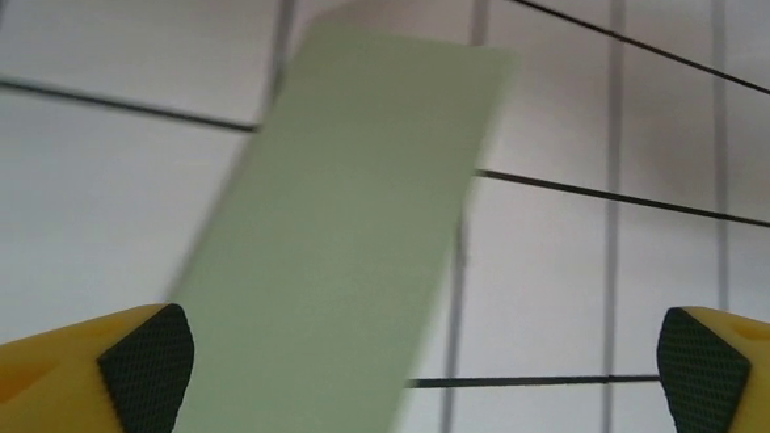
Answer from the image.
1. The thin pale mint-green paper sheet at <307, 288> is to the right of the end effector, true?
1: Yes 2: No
2
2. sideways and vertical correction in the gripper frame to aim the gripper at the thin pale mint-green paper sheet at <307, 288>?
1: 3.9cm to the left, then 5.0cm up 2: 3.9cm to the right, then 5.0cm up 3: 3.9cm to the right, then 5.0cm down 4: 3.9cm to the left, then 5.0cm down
4
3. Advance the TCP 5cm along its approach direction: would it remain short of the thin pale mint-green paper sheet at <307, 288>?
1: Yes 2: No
1
